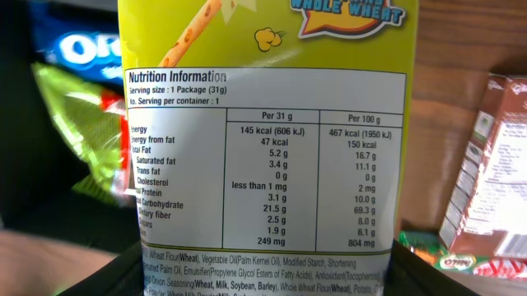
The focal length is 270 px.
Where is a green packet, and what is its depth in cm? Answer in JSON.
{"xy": [86, 110], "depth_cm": 21.1}
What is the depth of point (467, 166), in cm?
21.3
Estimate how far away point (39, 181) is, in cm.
23.9
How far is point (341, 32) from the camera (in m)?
0.06
